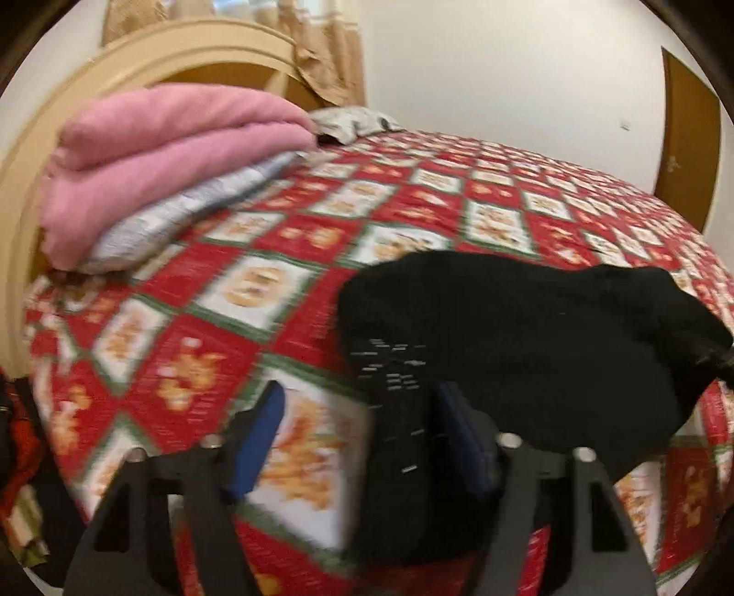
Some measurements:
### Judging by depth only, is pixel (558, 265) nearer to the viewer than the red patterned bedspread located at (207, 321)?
no

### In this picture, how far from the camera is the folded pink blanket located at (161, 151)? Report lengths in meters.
0.254 m

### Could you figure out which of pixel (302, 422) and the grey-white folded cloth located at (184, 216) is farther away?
the grey-white folded cloth located at (184, 216)

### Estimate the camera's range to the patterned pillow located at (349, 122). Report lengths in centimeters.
75.3 cm

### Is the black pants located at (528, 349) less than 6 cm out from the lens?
no

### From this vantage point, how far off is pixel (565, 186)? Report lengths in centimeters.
50.1 cm

